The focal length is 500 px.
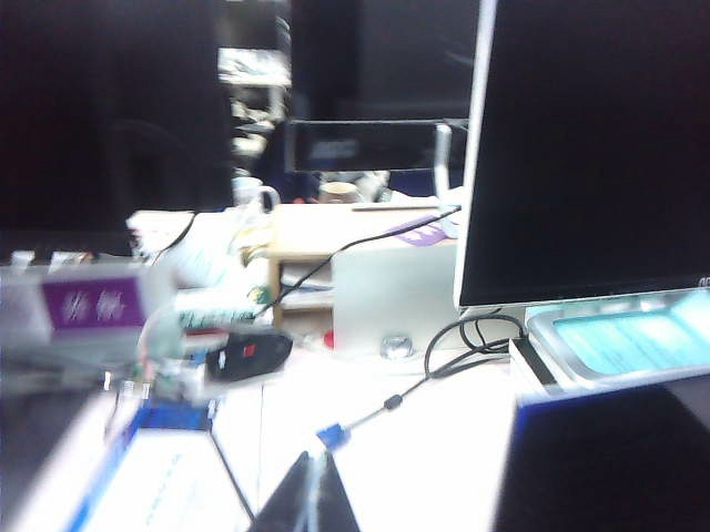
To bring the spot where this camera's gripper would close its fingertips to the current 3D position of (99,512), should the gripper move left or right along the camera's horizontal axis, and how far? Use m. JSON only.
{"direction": "left", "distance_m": 0.233}

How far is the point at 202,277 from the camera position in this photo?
731 millimetres

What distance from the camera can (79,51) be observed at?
57.0 cm

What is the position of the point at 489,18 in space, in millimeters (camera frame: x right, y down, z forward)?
(92, -184, 373)

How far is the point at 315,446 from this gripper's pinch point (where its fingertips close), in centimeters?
47.6

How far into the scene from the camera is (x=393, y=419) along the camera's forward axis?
0.596 metres

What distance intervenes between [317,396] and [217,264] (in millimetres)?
253

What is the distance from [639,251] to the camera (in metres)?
0.486

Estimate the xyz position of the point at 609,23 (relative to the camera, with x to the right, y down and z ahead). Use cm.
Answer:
(18.9, -18.8, 38.9)

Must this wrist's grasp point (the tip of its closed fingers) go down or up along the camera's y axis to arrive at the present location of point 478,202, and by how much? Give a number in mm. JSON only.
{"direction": "up", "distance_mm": 94}

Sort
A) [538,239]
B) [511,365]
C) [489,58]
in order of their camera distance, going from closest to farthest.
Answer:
[489,58] < [538,239] < [511,365]

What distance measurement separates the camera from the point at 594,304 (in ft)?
2.095

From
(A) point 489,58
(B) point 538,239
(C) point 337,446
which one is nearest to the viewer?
(A) point 489,58

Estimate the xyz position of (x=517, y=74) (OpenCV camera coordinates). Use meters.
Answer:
(0.119, -0.150, 0.394)

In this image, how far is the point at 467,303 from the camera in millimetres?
483

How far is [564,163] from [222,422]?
45.8 cm

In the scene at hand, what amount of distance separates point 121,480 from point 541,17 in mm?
553

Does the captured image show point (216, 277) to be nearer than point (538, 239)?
No

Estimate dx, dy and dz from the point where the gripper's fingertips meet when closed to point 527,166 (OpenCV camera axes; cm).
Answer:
(14.8, -12.3, 33.4)

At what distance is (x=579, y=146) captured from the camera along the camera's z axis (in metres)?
0.429

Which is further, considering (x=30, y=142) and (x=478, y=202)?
(x=30, y=142)

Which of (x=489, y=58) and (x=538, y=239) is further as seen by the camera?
(x=538, y=239)

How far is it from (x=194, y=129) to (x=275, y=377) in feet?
1.101

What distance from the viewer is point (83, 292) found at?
23.53 inches

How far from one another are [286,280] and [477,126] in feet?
1.287

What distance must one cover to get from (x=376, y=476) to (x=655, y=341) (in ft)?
1.130

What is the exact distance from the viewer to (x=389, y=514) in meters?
0.483
